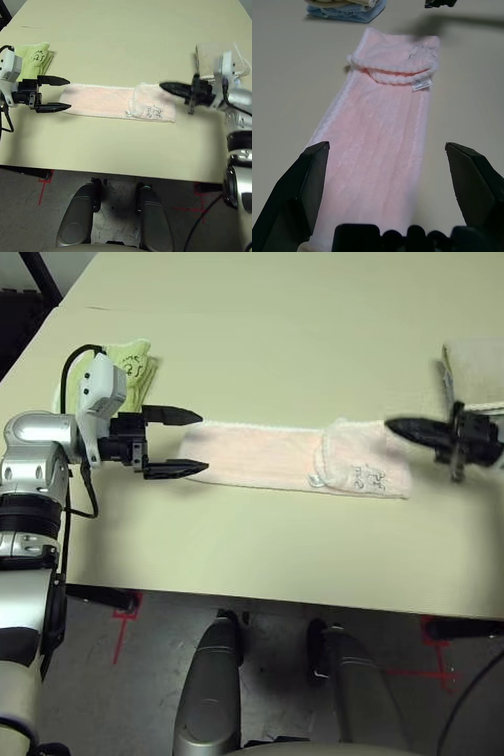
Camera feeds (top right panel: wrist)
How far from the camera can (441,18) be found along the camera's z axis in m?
0.456

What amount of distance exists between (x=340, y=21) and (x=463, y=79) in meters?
0.311

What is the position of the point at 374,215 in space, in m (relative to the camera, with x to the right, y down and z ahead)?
(-0.003, 0.077, 0.176)

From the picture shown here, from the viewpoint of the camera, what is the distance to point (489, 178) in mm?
83

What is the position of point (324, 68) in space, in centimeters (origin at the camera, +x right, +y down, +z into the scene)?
(-8.8, -9.4, 33.4)

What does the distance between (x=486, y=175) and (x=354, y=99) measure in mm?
202

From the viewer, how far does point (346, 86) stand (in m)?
0.287

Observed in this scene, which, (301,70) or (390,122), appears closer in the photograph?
(390,122)

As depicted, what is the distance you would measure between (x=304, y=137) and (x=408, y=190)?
131mm

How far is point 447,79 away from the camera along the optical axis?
0.307 m

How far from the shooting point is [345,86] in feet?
0.939

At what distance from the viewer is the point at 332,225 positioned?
17.0 centimetres

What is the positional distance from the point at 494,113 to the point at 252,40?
0.454 metres

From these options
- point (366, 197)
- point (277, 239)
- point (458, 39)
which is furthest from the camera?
point (458, 39)

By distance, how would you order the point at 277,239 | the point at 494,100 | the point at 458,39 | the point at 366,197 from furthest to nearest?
1. the point at 458,39
2. the point at 494,100
3. the point at 366,197
4. the point at 277,239

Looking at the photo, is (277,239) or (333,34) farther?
(333,34)

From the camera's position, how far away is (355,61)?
0.301 metres

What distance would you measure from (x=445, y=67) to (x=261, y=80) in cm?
28.8

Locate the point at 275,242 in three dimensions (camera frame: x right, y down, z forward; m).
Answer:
(-0.033, 0.037, 0.064)

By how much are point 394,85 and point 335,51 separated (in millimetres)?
152

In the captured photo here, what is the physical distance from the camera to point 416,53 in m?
0.313

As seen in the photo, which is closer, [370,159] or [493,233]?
[493,233]

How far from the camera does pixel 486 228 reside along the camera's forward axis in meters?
0.079
